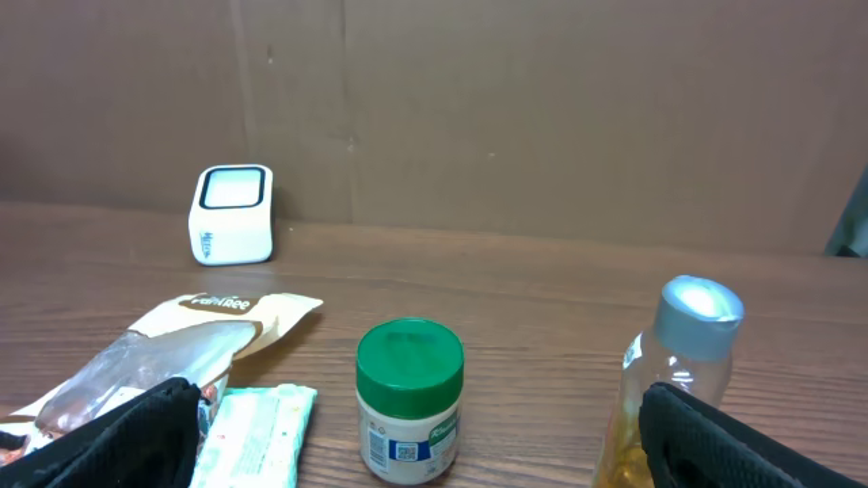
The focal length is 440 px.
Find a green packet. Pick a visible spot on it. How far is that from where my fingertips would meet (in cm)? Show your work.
Where the fingertips would meet: at (429, 403), depth ≈ 9.5 cm
Green packet: at (248, 456), depth ≈ 26.4 cm
Forward = object depth - fingertip depth = 26.4 - 9.5 = 16.9 cm
Right of the fingertips ≈ -10.9 cm
Down from the fingertips ≈ 9.4 cm
Straight-line distance = sqrt(forward^2 + right^2 + down^2) = sqrt(16.9^2 + (-10.9)^2 + 9.4^2) = 22.2 cm
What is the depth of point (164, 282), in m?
0.482
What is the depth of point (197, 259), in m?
0.513
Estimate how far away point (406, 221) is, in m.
0.638
